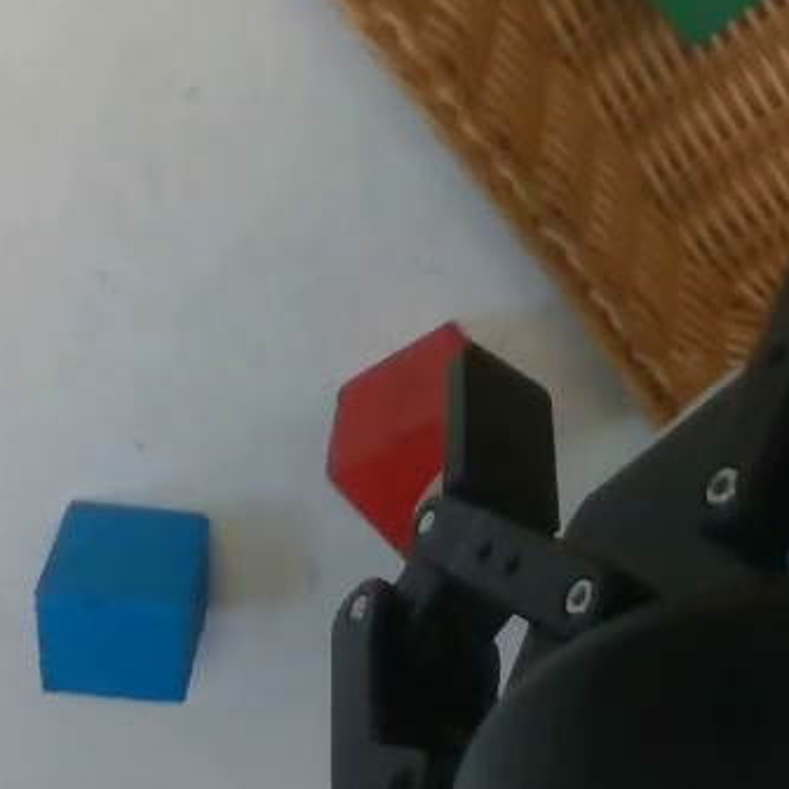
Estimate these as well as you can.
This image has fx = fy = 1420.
Of the blue block near <120, 597> or the red block near <390, 409>, which would a left-moving sweep hit last? -> the blue block
In a per-half count of items, which half's total, left or right, does the blue block near <120, 597> add to? -> left
